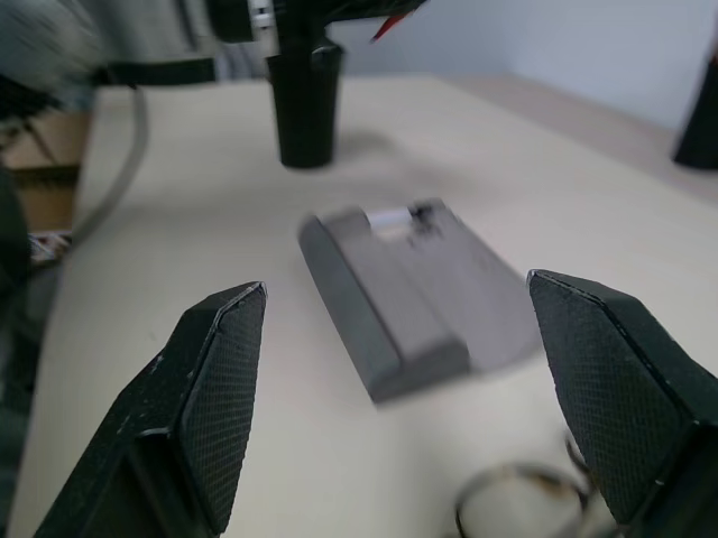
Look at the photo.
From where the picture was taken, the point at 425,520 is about 18.4 centimetres away.
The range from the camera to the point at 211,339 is 6.9 centimetres.
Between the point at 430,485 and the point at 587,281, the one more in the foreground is the point at 587,281.
